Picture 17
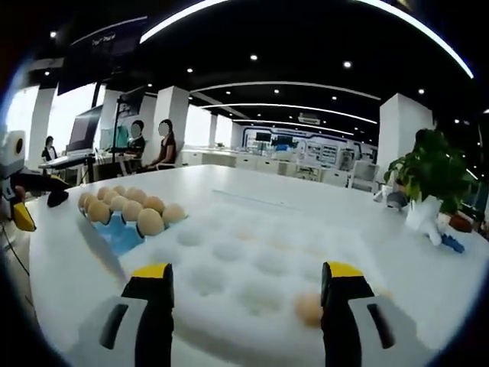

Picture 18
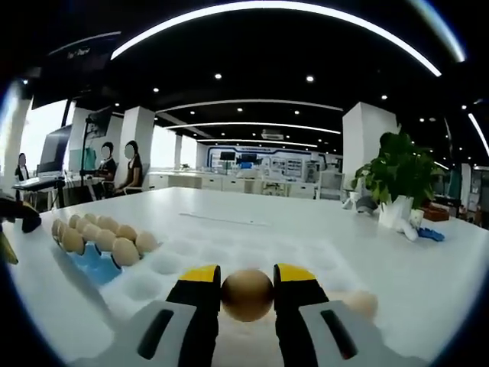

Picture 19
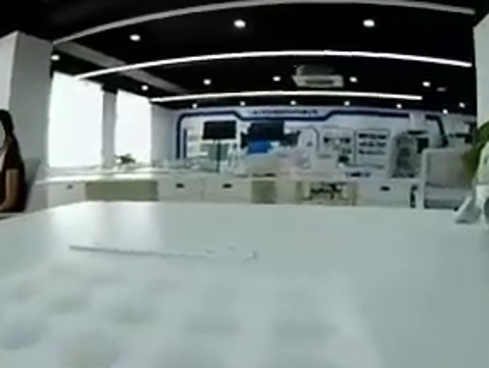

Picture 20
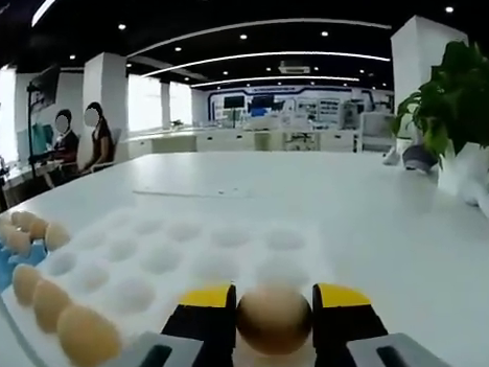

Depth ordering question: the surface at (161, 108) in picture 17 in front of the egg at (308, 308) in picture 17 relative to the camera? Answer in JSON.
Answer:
{"value": false}
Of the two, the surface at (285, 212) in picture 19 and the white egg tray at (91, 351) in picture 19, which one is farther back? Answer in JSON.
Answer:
{"value": "surface at (285, 212) in picture 19"}
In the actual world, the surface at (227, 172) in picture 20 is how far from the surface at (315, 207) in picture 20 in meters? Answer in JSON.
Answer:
{"value_m": 0.34}
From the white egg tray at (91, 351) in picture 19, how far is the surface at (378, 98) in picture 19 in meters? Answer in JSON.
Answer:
{"value_m": 6.10}
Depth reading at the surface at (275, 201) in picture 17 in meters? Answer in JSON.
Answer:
{"value_m": 0.50}
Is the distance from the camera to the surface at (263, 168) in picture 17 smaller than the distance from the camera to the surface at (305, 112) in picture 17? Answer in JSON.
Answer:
{"value": true}
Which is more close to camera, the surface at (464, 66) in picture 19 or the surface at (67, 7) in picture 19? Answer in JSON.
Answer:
{"value": "surface at (67, 7) in picture 19"}
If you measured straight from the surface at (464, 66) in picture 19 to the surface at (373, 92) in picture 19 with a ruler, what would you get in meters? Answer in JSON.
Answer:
{"value_m": 1.66}
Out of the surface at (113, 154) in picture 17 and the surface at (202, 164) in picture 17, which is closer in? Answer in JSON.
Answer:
{"value": "surface at (113, 154) in picture 17"}
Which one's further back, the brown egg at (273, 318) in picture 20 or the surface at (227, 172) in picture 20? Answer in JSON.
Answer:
{"value": "surface at (227, 172) in picture 20"}
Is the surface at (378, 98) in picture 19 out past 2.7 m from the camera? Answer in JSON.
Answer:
{"value": true}
